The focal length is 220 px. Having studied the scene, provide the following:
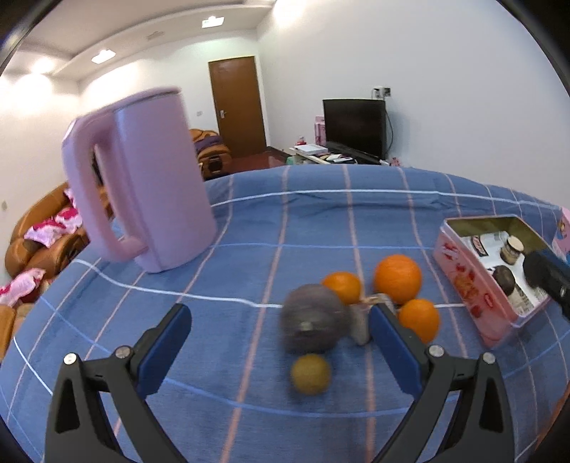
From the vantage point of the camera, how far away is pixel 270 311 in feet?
0.614

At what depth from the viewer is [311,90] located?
2097 mm

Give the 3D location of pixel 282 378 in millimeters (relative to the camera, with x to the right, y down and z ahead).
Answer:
(3, 97, 136)

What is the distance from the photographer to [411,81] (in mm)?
938

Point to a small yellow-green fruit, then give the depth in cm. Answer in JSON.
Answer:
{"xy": [310, 374], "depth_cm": 11.9}

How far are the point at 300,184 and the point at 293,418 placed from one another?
282 millimetres

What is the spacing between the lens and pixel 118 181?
17.8 centimetres

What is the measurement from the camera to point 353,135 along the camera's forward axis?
155.5 centimetres

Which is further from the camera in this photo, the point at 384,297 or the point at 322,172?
the point at 322,172

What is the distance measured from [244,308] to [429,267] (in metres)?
0.206

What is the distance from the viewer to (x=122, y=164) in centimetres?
17.1

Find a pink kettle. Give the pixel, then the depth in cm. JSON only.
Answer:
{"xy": [143, 185], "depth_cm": 19.5}

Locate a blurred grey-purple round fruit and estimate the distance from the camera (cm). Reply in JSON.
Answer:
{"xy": [312, 322], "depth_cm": 13.0}

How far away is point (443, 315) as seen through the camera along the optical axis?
0.503 ft

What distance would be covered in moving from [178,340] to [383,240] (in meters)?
0.246

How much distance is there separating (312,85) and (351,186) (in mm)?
2511

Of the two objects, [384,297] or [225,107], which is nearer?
[384,297]

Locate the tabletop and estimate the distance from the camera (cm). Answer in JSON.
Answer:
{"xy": [321, 221], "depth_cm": 28.8}

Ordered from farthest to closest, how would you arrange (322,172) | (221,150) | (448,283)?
(221,150)
(322,172)
(448,283)

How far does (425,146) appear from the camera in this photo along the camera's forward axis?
1.087 m

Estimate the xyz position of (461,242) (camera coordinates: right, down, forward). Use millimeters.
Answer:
(185, -1, 163)
